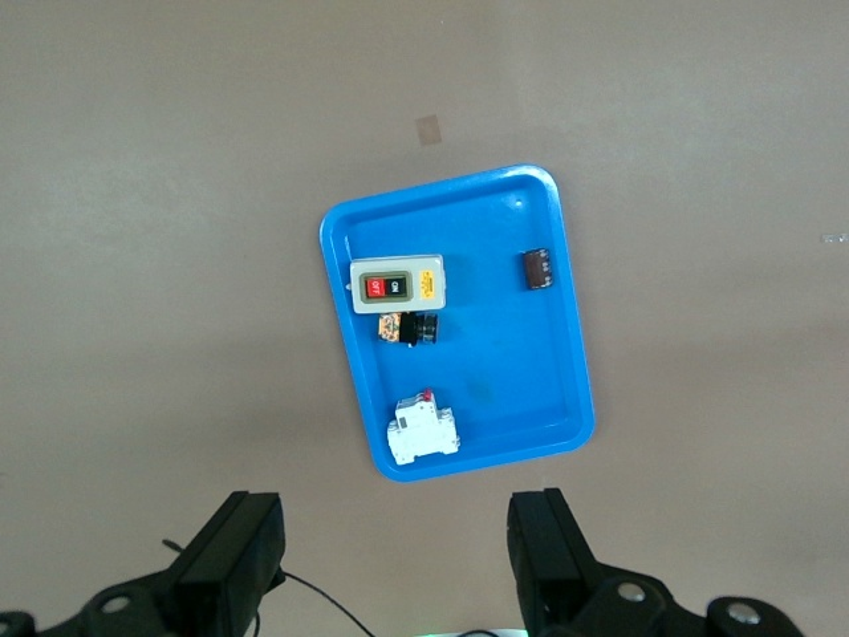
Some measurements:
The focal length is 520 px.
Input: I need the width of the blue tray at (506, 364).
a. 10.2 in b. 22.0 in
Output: a
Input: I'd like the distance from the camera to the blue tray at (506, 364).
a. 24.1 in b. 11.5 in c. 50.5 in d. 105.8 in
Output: a
